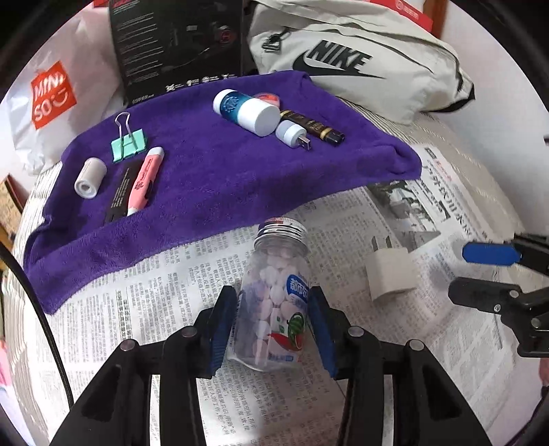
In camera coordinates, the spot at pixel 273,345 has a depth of 8 cm.
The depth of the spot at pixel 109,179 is 17 cm.
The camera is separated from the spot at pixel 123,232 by 11 cm.
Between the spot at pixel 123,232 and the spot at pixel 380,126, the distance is 33 cm.
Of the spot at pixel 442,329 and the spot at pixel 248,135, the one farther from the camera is the spot at pixel 248,135.
